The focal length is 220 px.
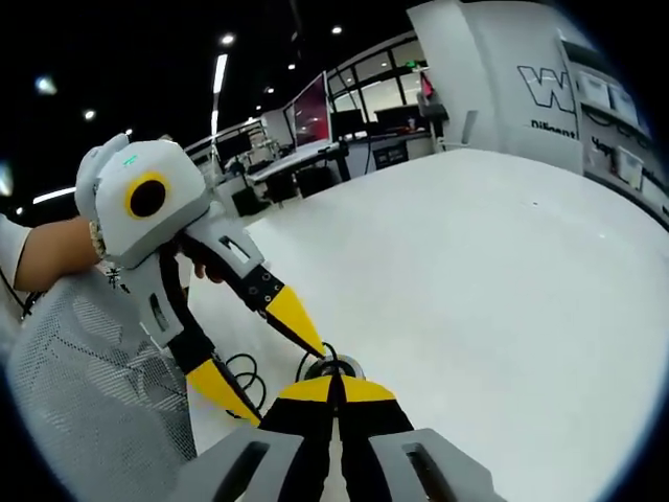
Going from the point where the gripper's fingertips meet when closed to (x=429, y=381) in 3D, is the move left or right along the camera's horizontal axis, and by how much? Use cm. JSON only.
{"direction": "right", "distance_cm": 5.9}

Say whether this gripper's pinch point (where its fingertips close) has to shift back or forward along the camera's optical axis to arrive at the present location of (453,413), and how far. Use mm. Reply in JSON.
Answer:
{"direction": "back", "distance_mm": 22}

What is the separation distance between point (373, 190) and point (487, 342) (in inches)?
15.57

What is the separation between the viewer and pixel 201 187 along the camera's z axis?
0.373 feet

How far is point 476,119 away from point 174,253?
2.04 m

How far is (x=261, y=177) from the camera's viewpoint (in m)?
0.54

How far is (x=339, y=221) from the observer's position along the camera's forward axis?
0.37 metres

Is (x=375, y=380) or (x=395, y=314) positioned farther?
(x=395, y=314)

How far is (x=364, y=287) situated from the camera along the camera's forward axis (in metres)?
0.22

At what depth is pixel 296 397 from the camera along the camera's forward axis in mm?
77

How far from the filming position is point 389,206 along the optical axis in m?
0.37

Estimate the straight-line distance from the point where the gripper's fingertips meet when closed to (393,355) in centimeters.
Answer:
4.7

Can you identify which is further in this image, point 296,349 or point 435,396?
point 296,349

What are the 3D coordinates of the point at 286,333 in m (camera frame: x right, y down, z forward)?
(-0.031, 0.041, 0.127)

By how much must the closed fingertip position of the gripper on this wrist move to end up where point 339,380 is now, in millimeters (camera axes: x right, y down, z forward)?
(-3, -4, -25)

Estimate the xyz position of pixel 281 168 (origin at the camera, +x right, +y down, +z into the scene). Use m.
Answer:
(-0.153, -0.263, 0.550)

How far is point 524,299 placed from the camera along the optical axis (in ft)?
0.48

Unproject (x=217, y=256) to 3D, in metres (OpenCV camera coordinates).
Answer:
(-0.078, -0.006, 0.129)

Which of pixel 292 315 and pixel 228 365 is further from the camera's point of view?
pixel 228 365

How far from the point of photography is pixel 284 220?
0.46m

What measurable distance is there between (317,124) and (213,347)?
676 mm

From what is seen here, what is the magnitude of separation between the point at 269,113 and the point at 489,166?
472.6 centimetres

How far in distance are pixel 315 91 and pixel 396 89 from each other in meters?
2.76

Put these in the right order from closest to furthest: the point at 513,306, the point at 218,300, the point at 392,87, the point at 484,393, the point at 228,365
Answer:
1. the point at 484,393
2. the point at 513,306
3. the point at 228,365
4. the point at 218,300
5. the point at 392,87

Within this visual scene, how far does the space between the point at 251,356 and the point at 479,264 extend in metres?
0.24

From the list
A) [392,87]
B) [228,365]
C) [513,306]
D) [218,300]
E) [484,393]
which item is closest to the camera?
[484,393]

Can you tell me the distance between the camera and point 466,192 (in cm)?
34.0
